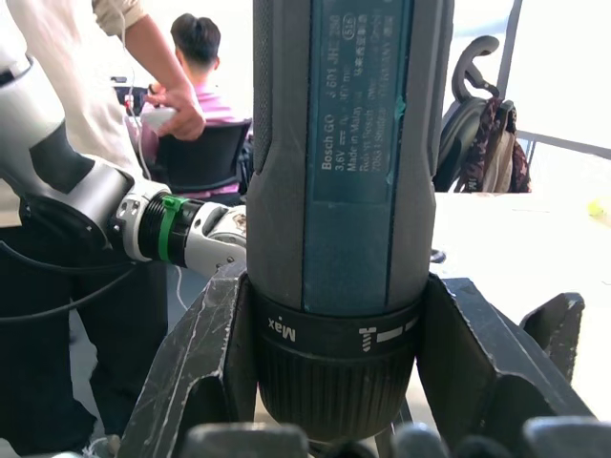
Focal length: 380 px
Q1. From this vantage point, how far off is pixel column 256, row 221? Round it. Answer in a sentence.
A1. It's 7 centimeters away.

Q2. Camera-to-pixel column 355, row 312 range? Round it. Tell me briefly.
A2. 7 centimeters or so.

Q3. Is distance camera to pixel column 474, row 289 smaller than 4.2 centimeters?
A3. no

Q4. What's the distance from my viewpoint to pixel column 438, row 403? Round it. Answer in a sentence.
A4. Its depth is about 7 centimeters.

Q5. how far away is pixel column 365, row 235 from the camera in this shot
Round it. Answer in a sentence.
A5. I'd estimate 7 centimeters.

